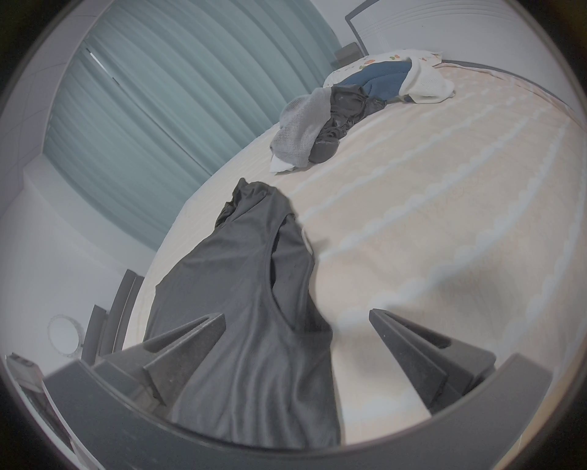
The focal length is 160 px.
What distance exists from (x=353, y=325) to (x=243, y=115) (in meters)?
1.59

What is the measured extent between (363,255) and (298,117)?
270mm

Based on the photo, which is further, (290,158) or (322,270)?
(290,158)

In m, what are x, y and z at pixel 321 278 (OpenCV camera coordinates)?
(0.029, 0.045, 0.163)

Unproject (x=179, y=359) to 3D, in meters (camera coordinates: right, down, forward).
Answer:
(-0.048, 0.052, 0.047)

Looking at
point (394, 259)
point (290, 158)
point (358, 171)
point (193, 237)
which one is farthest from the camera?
point (193, 237)

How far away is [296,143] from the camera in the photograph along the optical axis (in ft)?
0.89

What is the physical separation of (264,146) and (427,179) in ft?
2.36

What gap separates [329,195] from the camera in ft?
0.75

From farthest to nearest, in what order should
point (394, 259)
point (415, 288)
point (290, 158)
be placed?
point (290, 158), point (394, 259), point (415, 288)

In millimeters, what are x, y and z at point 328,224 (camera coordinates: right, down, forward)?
(45, -14, 199)

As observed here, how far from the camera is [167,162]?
1281 mm

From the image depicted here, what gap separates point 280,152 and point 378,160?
0.19 m

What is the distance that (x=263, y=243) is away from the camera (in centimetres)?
23.6

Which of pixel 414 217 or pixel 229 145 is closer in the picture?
pixel 414 217

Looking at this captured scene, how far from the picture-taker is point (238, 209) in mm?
358

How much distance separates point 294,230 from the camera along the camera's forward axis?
0.21 metres

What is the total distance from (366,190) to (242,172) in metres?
0.56

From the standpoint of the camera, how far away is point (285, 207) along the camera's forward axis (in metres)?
0.25

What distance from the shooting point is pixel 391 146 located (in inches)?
8.39

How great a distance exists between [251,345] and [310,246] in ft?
0.44

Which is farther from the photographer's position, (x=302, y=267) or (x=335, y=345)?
(x=302, y=267)

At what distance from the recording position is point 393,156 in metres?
0.20
